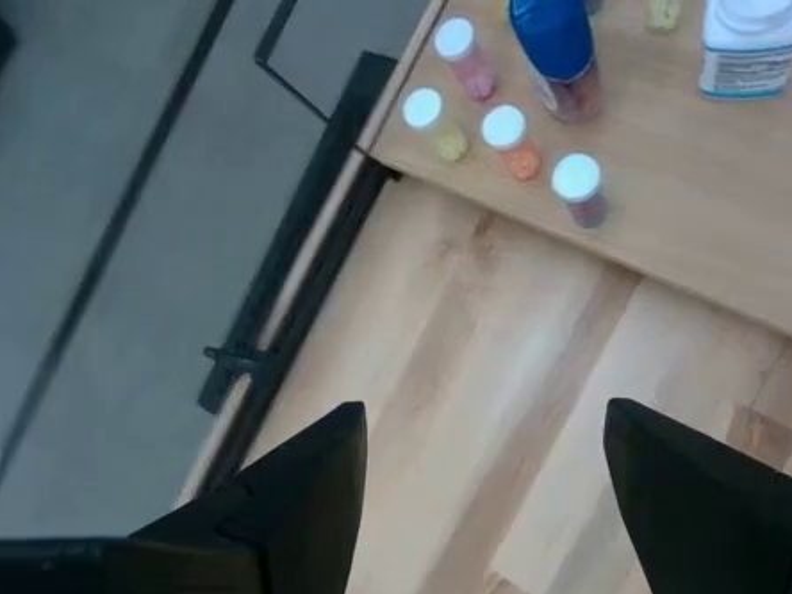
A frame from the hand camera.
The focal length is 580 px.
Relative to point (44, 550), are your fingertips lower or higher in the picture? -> higher
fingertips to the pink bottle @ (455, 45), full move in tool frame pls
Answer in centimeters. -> 0.4cm right / 9.9cm up / 31.1cm forward
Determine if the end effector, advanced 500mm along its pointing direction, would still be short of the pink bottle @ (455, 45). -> no
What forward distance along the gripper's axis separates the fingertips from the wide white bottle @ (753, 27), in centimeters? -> about 23.0cm
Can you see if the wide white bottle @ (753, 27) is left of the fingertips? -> no
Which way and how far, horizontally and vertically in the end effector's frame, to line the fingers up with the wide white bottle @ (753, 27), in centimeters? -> 15.3cm right / 9.9cm up
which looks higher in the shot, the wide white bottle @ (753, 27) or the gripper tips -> the wide white bottle @ (753, 27)
